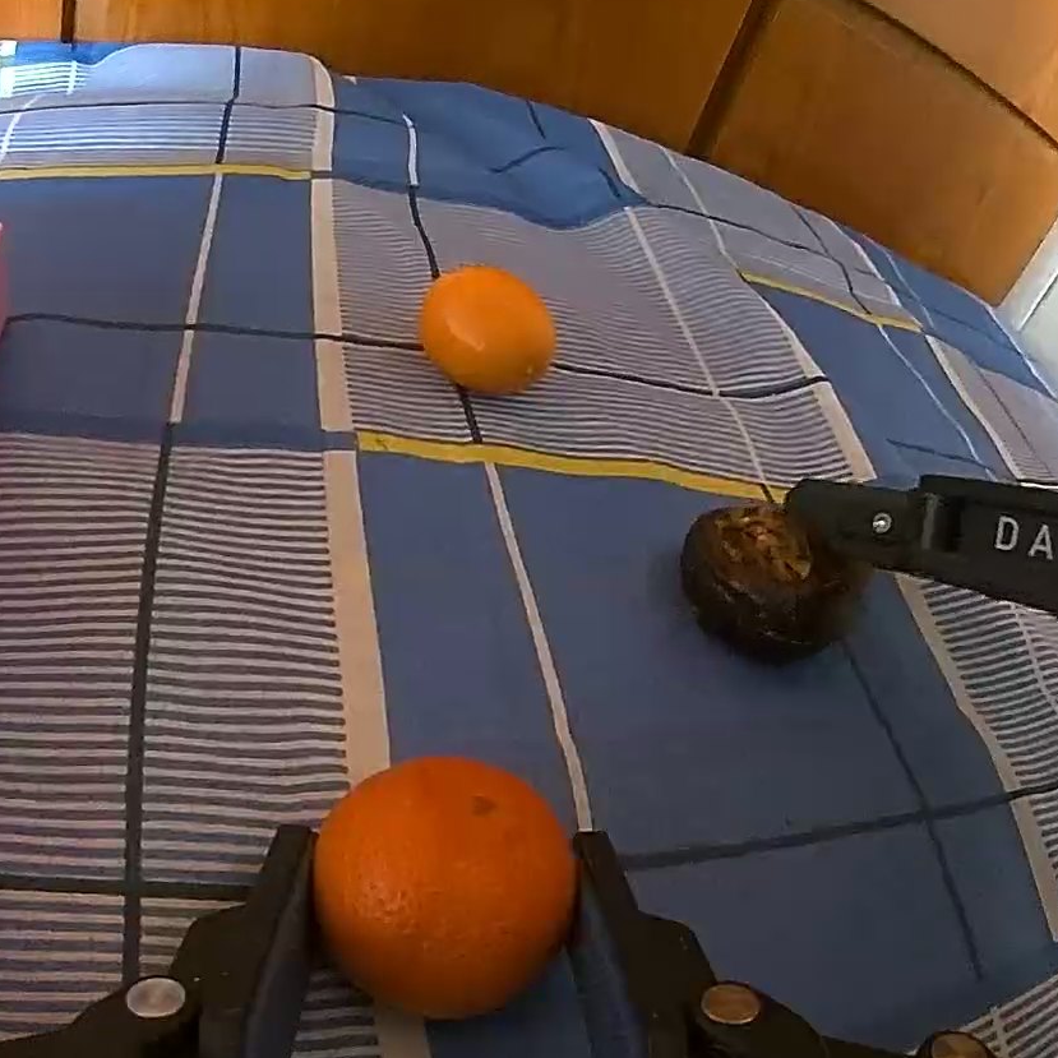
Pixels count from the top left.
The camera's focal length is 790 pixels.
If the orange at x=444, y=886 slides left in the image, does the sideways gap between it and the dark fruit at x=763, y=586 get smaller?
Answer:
No
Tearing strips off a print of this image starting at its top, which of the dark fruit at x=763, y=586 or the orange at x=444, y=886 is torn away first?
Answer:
The dark fruit
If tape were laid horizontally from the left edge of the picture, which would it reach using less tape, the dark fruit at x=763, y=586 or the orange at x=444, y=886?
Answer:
The orange
